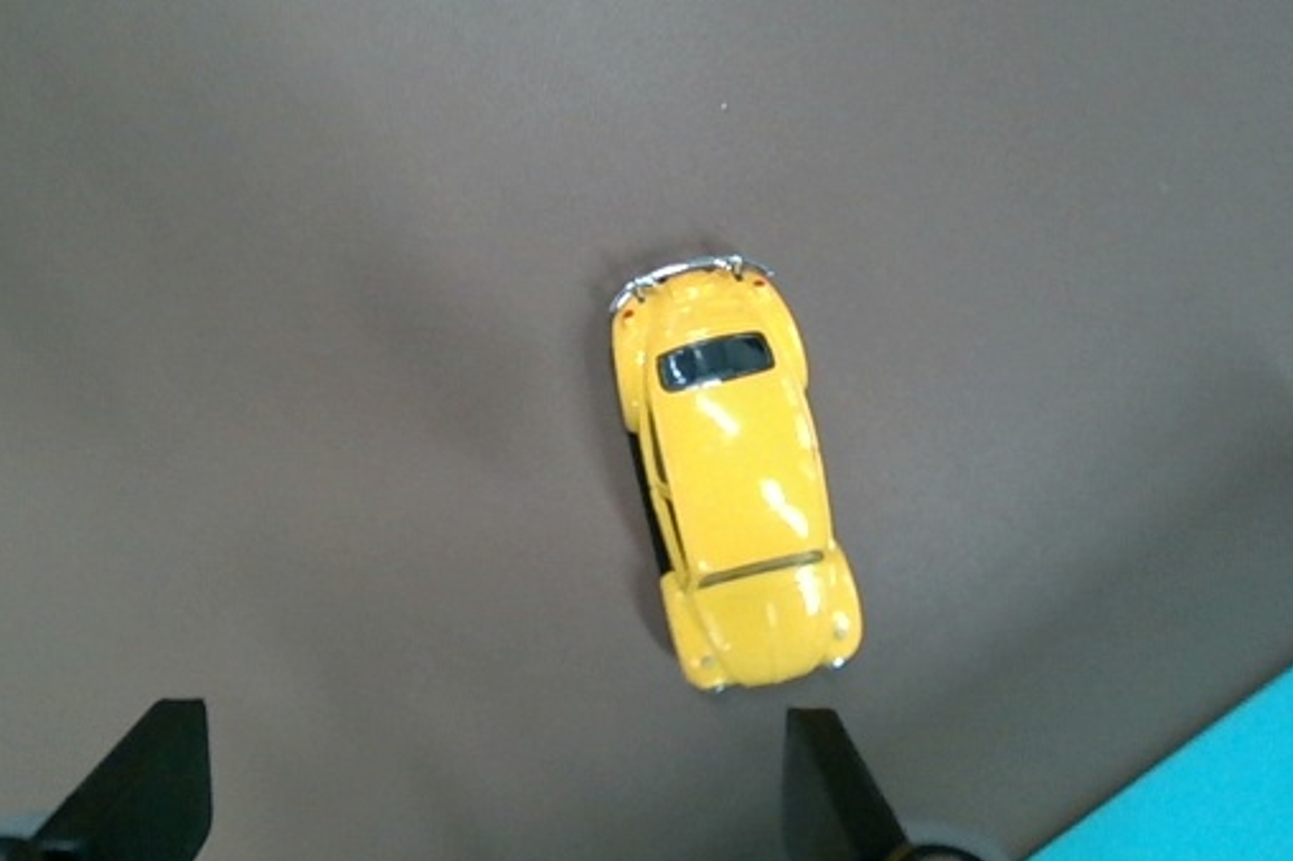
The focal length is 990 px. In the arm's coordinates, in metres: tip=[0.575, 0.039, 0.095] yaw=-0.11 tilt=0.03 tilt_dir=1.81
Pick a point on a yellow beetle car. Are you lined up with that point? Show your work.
Yellow beetle car: pixel (758, 585)
Where the gripper would land: (530, 567)
Gap right in the image ~ 0.056 m
Gap up in the image ~ 0.002 m
Image right, in the arm's axes = (cos(yaw), sin(yaw)) = (cos(-0.11), sin(-0.11)) = (0.994, -0.110)
Image up, in the arm's axes = (-sin(yaw), cos(yaw)) = (0.110, 0.994)
Move = gap right * image right + gap up * image up = 0.056 * (0.994, -0.110) + 0.002 * (0.110, 0.994) = (0.056, -0.004) m
Goal = tip + move = (0.575, 0.039) + (0.056, -0.004) = (0.631, 0.035) m
Length of the move = sqrt(0.056**2 + (-0.004)**2) = 0.056 m
Lined up (within 0.02 m)? 0.056 >= 0.02, so no
